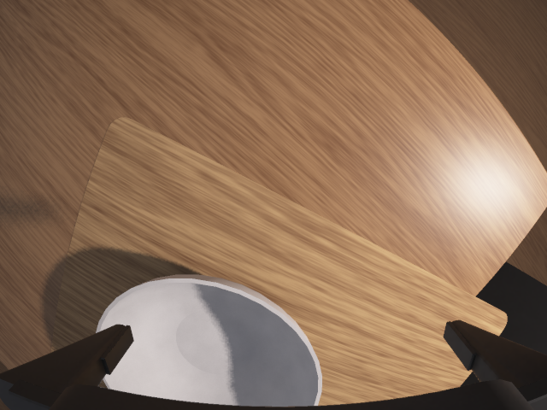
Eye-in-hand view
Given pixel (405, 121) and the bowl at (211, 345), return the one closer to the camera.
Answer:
That's pixel (405, 121).
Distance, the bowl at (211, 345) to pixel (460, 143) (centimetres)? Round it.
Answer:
It comes to 28 cm.
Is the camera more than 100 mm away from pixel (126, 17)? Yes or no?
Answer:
yes
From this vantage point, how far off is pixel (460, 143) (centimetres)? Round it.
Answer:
It's 23 cm away.
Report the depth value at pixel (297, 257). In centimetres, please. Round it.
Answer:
Approximately 26 cm.
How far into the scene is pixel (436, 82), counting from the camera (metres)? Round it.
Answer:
Roughly 0.23 m from the viewpoint.
